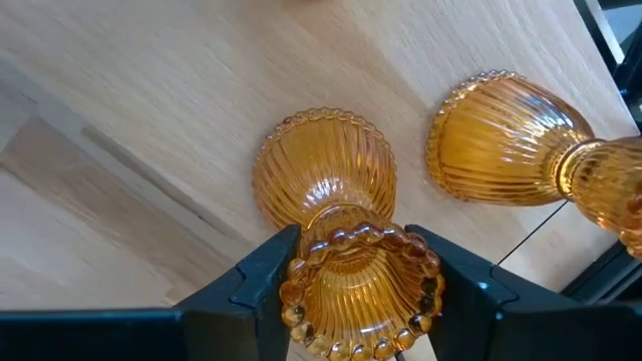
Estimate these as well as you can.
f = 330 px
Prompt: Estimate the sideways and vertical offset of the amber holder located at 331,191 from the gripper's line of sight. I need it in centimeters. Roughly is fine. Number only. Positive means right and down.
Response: [-1, -1]

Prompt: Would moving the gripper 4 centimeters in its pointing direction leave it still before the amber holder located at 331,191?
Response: No

